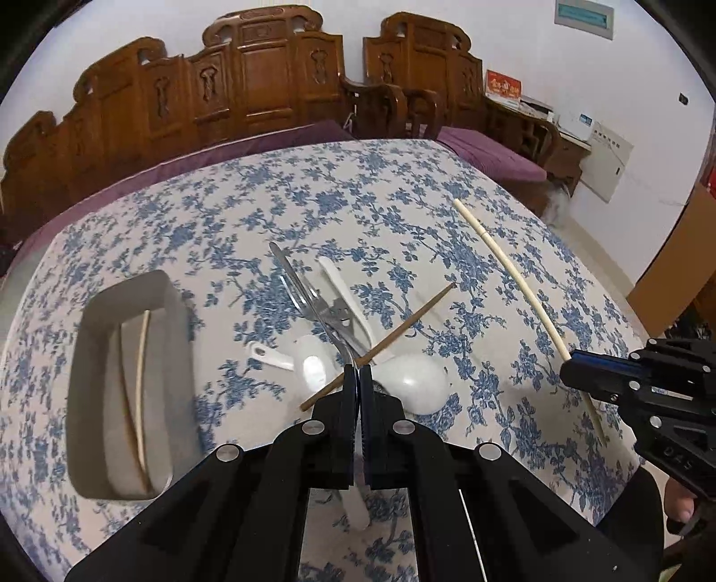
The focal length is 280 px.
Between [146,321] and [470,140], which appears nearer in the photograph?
[146,321]

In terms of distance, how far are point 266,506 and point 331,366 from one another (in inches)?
6.64

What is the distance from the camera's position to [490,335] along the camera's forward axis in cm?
25.4

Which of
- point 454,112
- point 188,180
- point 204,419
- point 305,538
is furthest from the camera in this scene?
point 454,112

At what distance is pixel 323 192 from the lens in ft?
1.340

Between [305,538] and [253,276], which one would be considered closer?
[305,538]

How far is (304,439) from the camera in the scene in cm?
7.4

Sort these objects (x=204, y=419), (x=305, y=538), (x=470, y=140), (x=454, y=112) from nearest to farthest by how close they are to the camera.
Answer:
(x=305, y=538) < (x=204, y=419) < (x=470, y=140) < (x=454, y=112)

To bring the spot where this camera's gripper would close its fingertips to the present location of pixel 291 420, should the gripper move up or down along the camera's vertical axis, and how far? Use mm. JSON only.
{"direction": "down", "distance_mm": 55}

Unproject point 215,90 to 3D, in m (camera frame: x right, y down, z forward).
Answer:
(-0.596, -0.900, 0.777)

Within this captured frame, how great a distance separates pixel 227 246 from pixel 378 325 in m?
0.218

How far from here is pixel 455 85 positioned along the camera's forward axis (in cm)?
104.3

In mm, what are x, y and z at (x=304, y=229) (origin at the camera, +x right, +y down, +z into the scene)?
(-68, -97, 344)

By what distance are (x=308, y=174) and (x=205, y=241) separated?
228mm

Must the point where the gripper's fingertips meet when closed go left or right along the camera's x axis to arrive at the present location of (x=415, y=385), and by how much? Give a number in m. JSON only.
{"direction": "right", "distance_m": 0.045}

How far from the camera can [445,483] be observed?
0.183 feet

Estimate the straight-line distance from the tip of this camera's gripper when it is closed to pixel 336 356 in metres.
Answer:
0.104

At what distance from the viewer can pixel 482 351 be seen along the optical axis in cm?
24.2

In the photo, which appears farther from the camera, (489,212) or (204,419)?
(489,212)

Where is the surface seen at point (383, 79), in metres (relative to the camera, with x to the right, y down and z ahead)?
(0.121, -1.062, 0.976)

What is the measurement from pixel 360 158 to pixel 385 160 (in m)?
0.052

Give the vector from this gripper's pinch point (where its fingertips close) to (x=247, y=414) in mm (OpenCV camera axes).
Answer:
(-88, 53, 65)

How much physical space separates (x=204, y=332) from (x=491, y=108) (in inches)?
64.08

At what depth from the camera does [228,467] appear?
0.197 feet

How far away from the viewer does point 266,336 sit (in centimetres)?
24.2

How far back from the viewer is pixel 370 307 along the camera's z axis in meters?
0.269

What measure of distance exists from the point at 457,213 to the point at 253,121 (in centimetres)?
102.2
